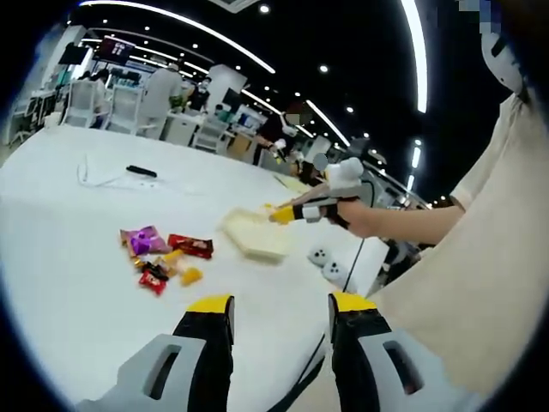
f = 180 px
How long would a straight line from point 366,281 to point 376,223 be? I need it in inches.
=> 17.2
Checking: how far is point 259,184 from my camera right now? I need it in inches.
=> 41.4
Camera distance of point 361,129? I need it in inches.
=> 183.4
Farther one, point 389,76 or point 376,223?
=> point 389,76
So which is further, point 218,114 or point 366,281?
=> point 218,114
Tell me how far into the scene point 232,221 sits, measured from the camera. I need it in inches.
=> 20.7
Find the distance between point 259,184 and point 389,76. I need it in inches.
=> 120.1
